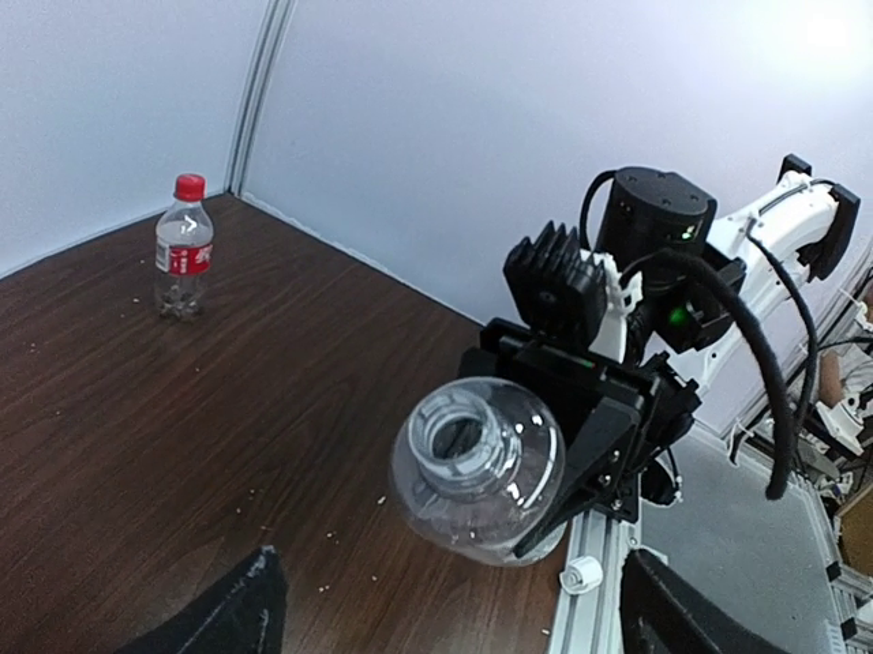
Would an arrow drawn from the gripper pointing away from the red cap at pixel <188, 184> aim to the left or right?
Right.
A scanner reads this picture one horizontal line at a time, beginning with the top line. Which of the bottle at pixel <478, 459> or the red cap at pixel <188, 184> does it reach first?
The red cap.
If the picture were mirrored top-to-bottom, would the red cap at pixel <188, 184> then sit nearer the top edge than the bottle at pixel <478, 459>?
No.
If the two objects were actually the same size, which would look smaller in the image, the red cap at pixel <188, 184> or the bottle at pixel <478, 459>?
The red cap.
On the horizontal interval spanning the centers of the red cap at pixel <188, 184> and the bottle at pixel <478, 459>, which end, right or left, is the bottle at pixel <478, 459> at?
Right.
